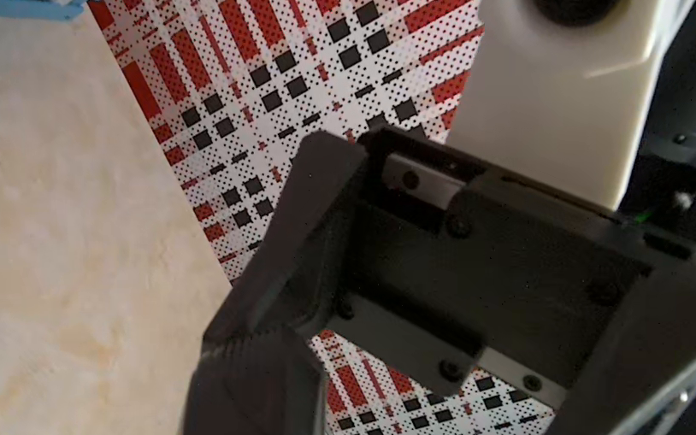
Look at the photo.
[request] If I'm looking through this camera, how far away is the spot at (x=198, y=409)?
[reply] 3.3 in.
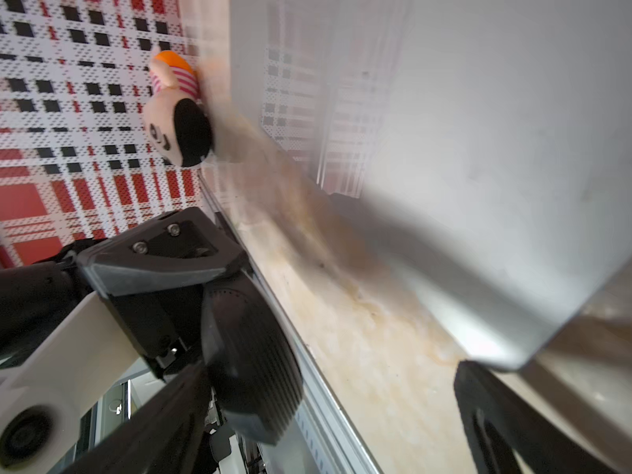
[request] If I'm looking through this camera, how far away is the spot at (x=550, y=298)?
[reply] 2.9 in.
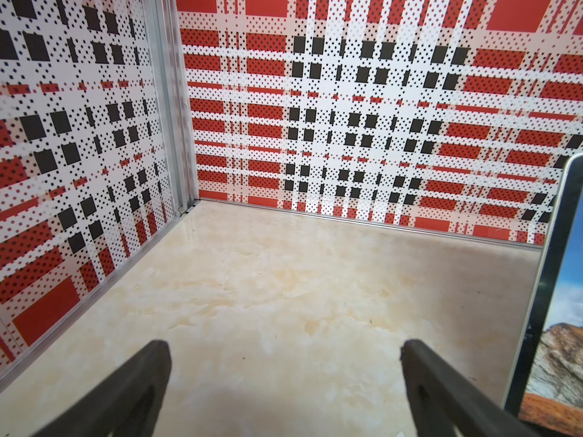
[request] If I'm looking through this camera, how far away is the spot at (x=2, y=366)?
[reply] 9.5 in.
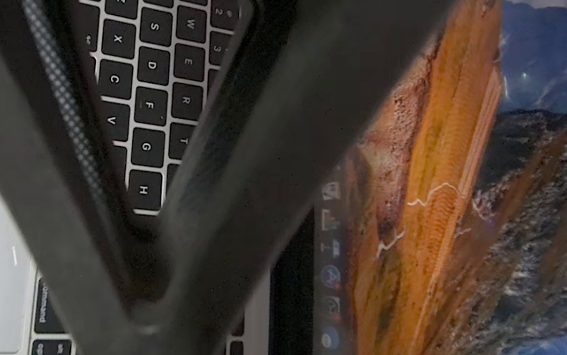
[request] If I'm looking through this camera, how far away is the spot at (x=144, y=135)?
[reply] 8.8 in.
